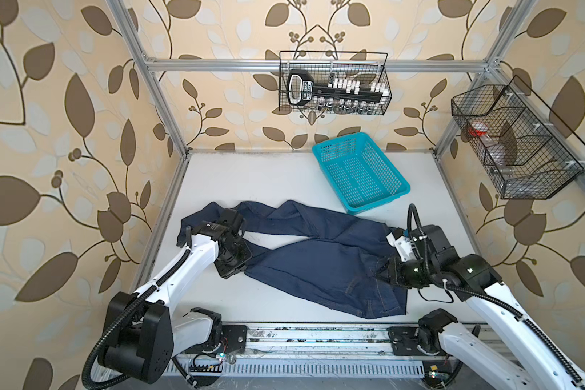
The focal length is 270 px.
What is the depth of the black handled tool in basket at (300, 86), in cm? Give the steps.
Endpoints: (300, 68), (300, 105)
Physical size ≈ 11.9 cm
Size in pixels = 105 - 68 = 37 px
Distance = focal length × physical size / size in pixels = 270 × 11.9 / 37 = 86.8 cm
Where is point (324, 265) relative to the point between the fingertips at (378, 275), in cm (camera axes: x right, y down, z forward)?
-13.7, 0.9, 11.7
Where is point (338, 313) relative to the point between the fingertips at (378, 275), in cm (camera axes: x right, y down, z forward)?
-10.0, 13.6, 6.4
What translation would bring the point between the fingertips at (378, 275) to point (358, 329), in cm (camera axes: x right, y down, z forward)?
-4.5, 17.3, 4.2
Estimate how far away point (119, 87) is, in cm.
83.3
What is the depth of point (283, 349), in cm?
74.3
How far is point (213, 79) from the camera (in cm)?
99.1
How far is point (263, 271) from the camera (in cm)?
84.4
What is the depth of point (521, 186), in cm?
65.4
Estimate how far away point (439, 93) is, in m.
1.035
